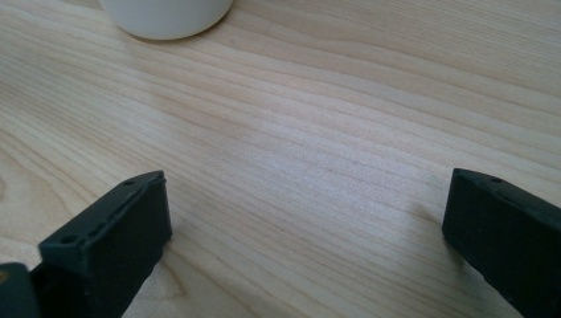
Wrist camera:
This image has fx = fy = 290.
Give me the direct distance from the surface at (168, 118) to the surface at (90, 125). Report lengths in centimetres. Roughly is fine. Format: JSON
Answer: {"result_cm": 3}
the depth at the surface at (521, 105) in centimetres? Roughly is fine. Format: JSON
Answer: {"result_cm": 13}
Check: the surface at (139, 255) nearer than 9 centimetres to camera? Format: JSON
Answer: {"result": true}
the depth at the surface at (123, 89) in centimetres? Roughly is fine. Format: JSON
Answer: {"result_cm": 13}
How far is the surface at (175, 227) to the surface at (123, 89) in centimetres? Roughly is fine. Format: JSON
Answer: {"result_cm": 7}
Who's closer to the camera, the surface at (175, 227) or the surface at (446, 81)? Format: JSON
Answer: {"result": "surface at (175, 227)"}
Estimate the real-world distance between the surface at (446, 81) and the surface at (139, 255). Report lengths in centimetres. Roughly is fine. Format: JSON
Answer: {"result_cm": 14}
How far off is the surface at (168, 118) from whoever took this picture in centimetres? Roughly is fine. Format: JSON
Answer: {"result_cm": 12}
